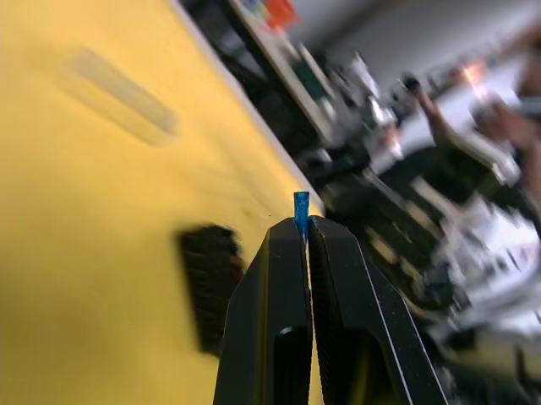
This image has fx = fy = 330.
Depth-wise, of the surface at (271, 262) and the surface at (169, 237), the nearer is the surface at (271, 262).
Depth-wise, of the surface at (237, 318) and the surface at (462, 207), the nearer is the surface at (237, 318).
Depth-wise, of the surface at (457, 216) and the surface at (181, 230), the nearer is the surface at (457, 216).
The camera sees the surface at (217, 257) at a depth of 244 millimeters.
